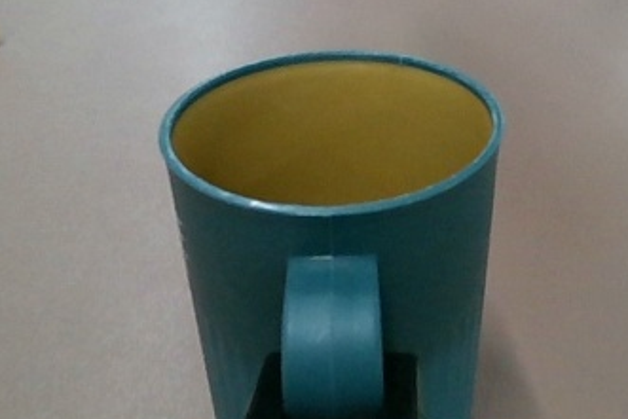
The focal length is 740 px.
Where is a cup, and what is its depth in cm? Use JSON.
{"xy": [331, 175], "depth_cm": 20.9}
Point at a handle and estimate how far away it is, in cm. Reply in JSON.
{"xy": [331, 300], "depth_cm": 13.0}
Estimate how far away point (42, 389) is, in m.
0.223
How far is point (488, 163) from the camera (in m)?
0.157
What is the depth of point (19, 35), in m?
0.510
